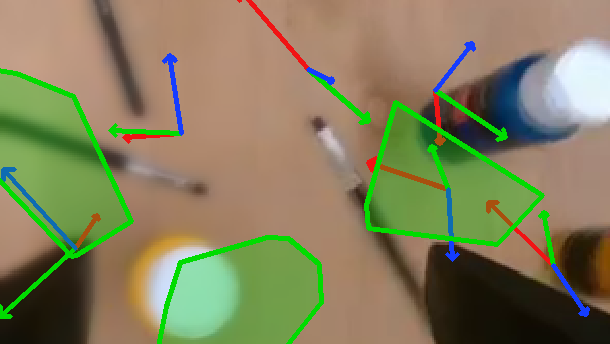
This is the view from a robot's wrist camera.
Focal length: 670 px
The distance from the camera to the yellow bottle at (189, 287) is 19.0 cm.
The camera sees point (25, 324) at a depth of 7.2 cm.
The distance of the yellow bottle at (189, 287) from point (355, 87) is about 16.0 cm.
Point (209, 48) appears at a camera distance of 30.2 cm.
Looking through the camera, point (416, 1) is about 33.6 cm away.
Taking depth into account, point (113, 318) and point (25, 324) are 21.5 cm apart.
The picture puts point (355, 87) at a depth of 32.1 cm.
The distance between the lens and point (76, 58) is 28.3 cm.
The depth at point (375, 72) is 32.5 cm.
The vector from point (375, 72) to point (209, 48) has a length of 8.1 cm.
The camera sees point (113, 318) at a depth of 27.6 cm.
